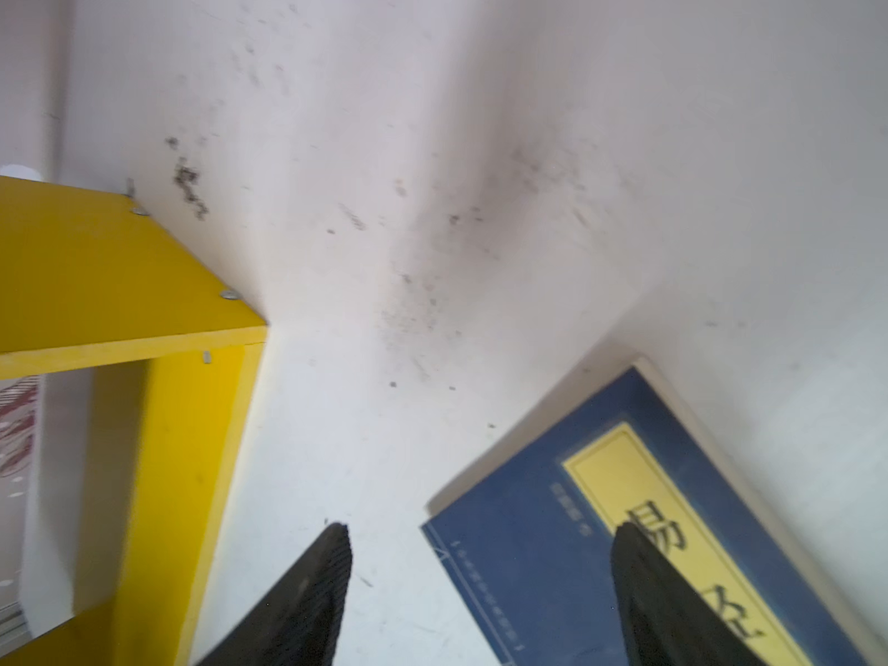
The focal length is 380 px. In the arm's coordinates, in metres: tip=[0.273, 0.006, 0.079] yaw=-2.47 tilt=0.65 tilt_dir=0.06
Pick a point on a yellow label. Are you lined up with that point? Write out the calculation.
Yellow label: pixel (626, 487)
Where the gripper would land, going straight down: (553, 457)
Error right in the picture ≈ 0.026 m
Error up in the picture ≈ -0.003 m
Picture right, in the arm's axes = (cos(yaw), sin(yaw)) = (cos(-2.47), sin(-2.47)) = (-0.783, -0.622)
Picture up, in the arm's axes = (-sin(yaw), cos(yaw)) = (0.622, -0.783)
Move = error right × picture right + error up × picture up = 0.026 × (-0.783, -0.622) + (-0.003) × (0.622, -0.783) = (-0.022, -0.014) m
Target = tip + move = (0.273, 0.006) + (-0.022, -0.014) = (0.251, -0.008) m
Length of the move = √((-0.022)² + (-0.014)²) = 0.026 m
Lined up (within 0.02 m)? 0.026 ≥ 0.02, so no
